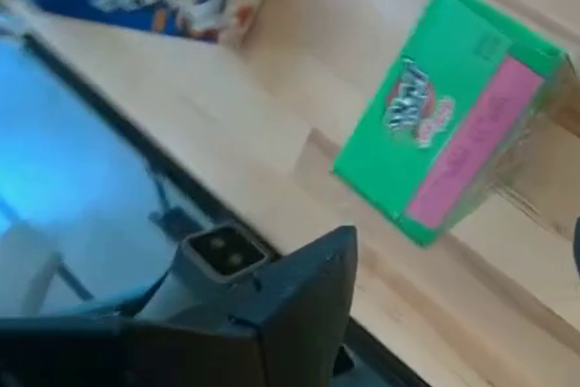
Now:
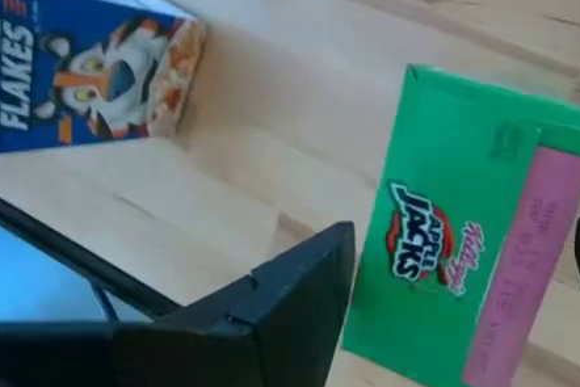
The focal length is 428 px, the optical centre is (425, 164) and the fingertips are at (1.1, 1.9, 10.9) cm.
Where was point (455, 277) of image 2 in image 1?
[425, 133]
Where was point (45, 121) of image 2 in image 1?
[147, 7]
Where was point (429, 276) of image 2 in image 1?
[408, 128]
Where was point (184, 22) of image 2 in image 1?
out of view
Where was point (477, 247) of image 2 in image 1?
[446, 115]
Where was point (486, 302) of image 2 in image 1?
[439, 157]
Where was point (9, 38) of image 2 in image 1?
out of view
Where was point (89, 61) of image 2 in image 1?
out of view
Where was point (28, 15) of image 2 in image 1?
out of view
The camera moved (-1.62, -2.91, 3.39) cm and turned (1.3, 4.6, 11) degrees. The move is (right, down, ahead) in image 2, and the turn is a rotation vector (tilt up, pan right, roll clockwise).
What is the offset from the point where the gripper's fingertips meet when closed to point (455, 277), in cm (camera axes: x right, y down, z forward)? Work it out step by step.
In image 1: (425, 133)
Lens distortion: small
Without the rotation = (425, 133) rotated by (-1.3, -4.6, -11) degrees = (386, 146)
Shift in y = 146 − 277 = -131 px
Pixels from centre = 146 − 164 = -18 px
Depth = (focal length × move down − pixels from centre × move ahead) / shift = (428 × (-2.91) − (-18) × 3.39) / (-131) = (-1245.48 − (-61.02)) / (-131) = -1184.46 / (-131) = 9.0 cm
Right of the camera = (x − centre x) × depth / focal length = (455 − 425) × 9.0 / 428 = 0.6 cm
Down from the camera = (y − centre y) × depth / focal length = (277 − 164) × 9.0 / 428 = 2.4 cm
Offset = (right, down, depth) − fingertips = (0.6, 2.4, 9.0) − (1.1, 1.9, 10.9) = (-0.5, 0.5, -1.9) cm
Between the fingers? yes
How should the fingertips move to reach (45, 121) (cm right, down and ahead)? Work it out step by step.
In image 1: (147, 7)
Lens distortion: small
Without the rotation = (147, 7) rotated by (-1.3, -4.6, -11) degrees = (72, 71)
Shift in y = 71 − 121 = -50 px
Pixels from centre = 71 − 164 = -93 px
Depth = (focal length × move down − pixels from centre × move ahead) / shift = (428 × (-2.91) − (-93) × 3.39) / (-50) = (-1245.48 − (-315.27)) / (-50) = -930.21 / (-50) = 18.6 cm
Right of the camera ≈ -16.8 cm
Down from the camera ≈ -1.9 cm
Offset = (right, down, depth) − fingertips = (-16.8, -1.9, 18.6) − (1.1, 1.9, 10.9) = (-17.9, -3.8, 7.7) cm
Between the fingers? no
